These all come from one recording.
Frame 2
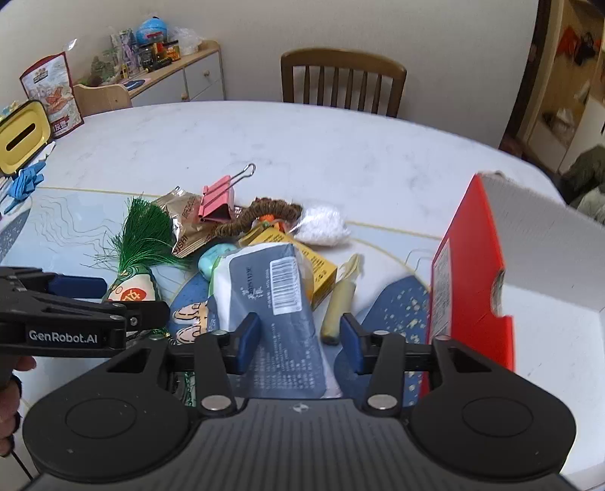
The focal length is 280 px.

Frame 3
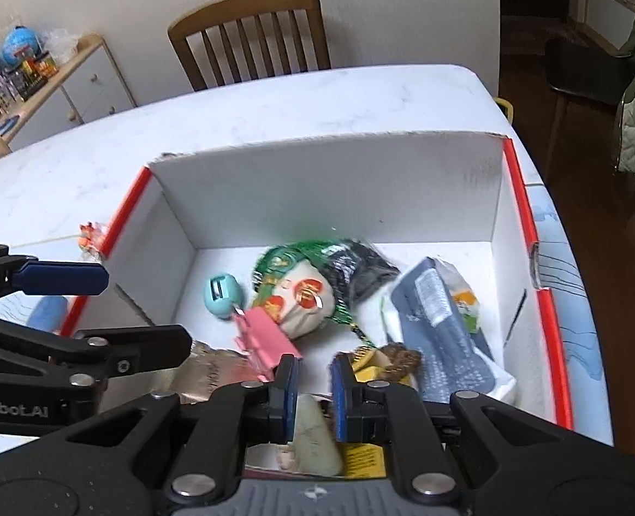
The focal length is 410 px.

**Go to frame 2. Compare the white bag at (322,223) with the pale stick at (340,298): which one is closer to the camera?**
The pale stick.

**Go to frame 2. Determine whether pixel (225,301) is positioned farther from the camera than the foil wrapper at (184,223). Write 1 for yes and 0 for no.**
0

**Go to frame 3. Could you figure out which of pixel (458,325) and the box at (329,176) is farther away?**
The box at (329,176).

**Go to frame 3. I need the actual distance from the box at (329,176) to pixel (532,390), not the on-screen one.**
7.9 in.

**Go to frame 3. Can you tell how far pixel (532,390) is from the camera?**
7.1 in.

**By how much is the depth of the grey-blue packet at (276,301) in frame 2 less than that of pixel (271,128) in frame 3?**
13.3 in.

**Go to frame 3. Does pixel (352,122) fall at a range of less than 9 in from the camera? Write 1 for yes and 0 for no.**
0

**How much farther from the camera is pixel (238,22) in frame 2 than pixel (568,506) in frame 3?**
30.8 in.

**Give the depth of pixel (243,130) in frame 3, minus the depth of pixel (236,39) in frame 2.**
-15.0 in.

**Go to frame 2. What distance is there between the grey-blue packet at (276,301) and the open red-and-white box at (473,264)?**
4.8 in.

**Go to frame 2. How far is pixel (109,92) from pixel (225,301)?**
28.7 in.

